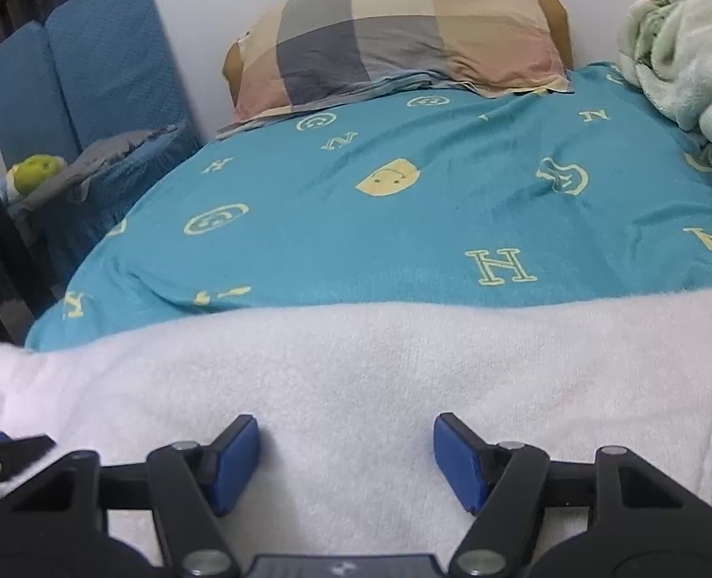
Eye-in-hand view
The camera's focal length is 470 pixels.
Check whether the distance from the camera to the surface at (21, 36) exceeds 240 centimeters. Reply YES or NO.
NO.

